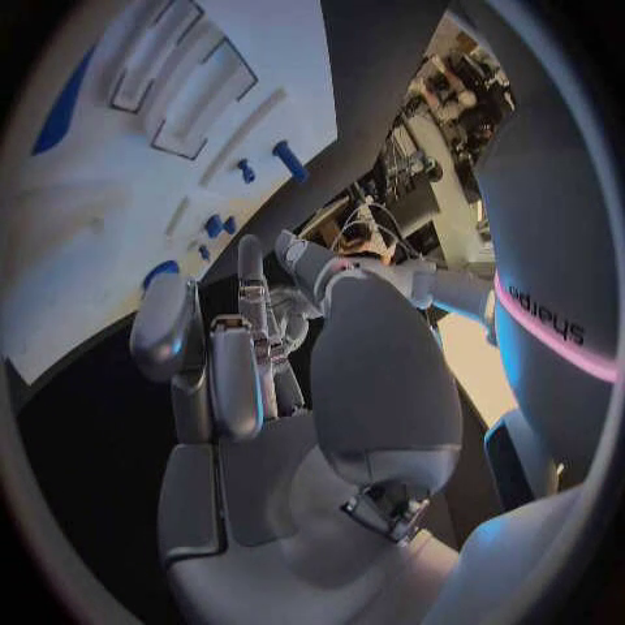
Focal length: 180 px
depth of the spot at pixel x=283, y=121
Roughly 0.143 metres.
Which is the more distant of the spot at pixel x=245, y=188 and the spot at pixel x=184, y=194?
The spot at pixel x=245, y=188.
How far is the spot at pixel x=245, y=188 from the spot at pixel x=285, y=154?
Roughly 0.072 metres.
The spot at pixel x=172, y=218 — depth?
Roughly 0.150 metres.
